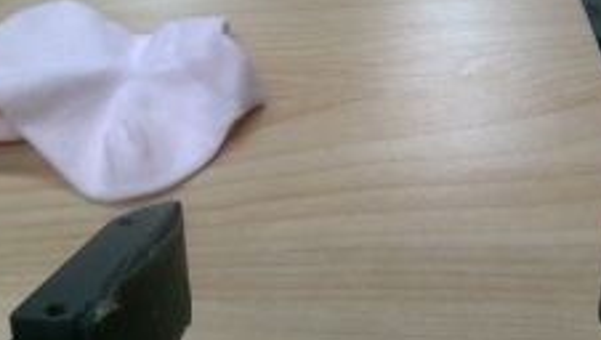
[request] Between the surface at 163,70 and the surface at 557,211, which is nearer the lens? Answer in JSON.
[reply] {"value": "surface at 557,211"}
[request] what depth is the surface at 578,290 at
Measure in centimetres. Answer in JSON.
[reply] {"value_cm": 14.1}
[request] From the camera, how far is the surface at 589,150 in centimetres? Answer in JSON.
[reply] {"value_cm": 17.6}
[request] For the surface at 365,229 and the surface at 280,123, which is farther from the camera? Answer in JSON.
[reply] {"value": "surface at 280,123"}
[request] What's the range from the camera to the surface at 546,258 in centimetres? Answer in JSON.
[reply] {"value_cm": 14.9}
